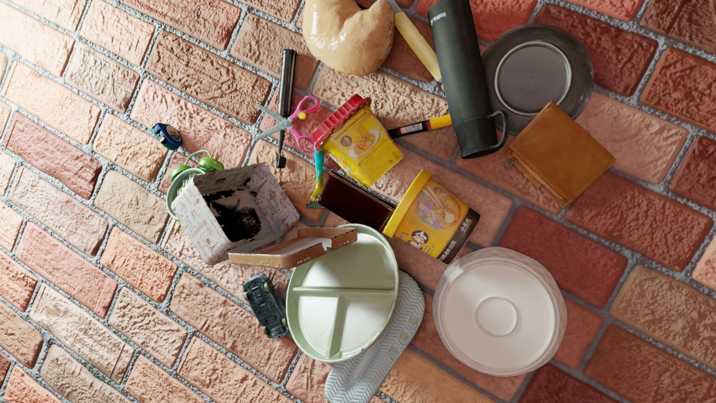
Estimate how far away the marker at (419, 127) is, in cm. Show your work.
Edges: (389, 135), (451, 119)
Physical size across the view ~ 10.5 cm
Size in pixels = sqrt((451 - 389)**2 + (135 - 119)**2) = 64 px
Focal length ~ 510 px
Depth = focal length * physical size / size in pixels = 510 * 10.5 / 64 = 83.7 cm
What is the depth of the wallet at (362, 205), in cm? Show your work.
Edges: (323, 184), (389, 219)
Physical size across the view ~ 12.3 cm
Size in pixels = sqrt((389 - 323)**2 + (219 - 184)**2) = 75 px
Depth = focal length * physical size / size in pixels = 510 * 12.3 / 75 = 83.6 cm
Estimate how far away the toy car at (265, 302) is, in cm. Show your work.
Edges: (251, 277), (283, 336)
Physical size across the view ~ 12.1 cm
Size in pixels = sqrt((283 - 251)**2 + (336 - 277)**2) = 67 px
Depth = focal length * physical size / size in pixels = 510 * 12.1 / 67 = 92.1 cm
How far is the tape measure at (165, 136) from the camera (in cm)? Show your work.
Edges: (155, 123), (181, 145)
Physical size across the view ~ 6.5 cm
Size in pixels = sqrt((181 - 155)**2 + (145 - 123)**2) = 34 px
Depth = focal length * physical size / size in pixels = 510 * 6.5 / 34 = 97.5 cm
